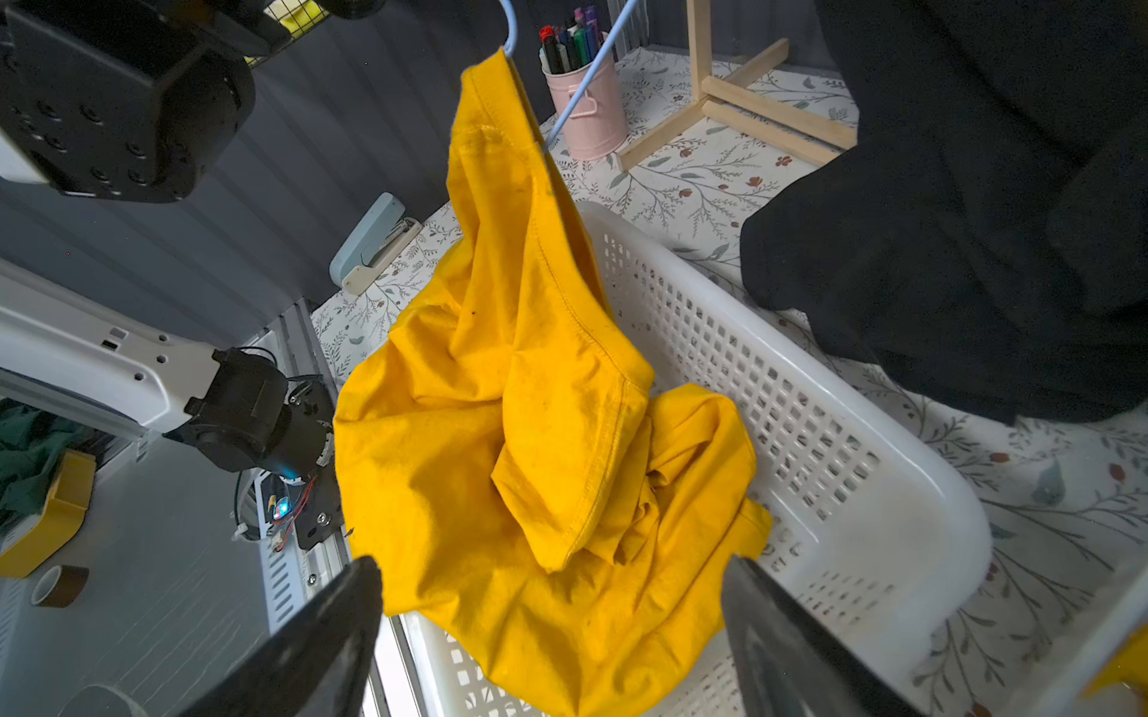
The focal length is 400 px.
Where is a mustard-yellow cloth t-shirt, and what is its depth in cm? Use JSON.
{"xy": [552, 516], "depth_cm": 25.4}
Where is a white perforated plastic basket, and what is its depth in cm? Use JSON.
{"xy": [879, 539], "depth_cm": 20.8}
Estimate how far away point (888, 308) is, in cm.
29.7
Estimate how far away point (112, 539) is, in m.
0.505
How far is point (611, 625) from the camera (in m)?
0.237
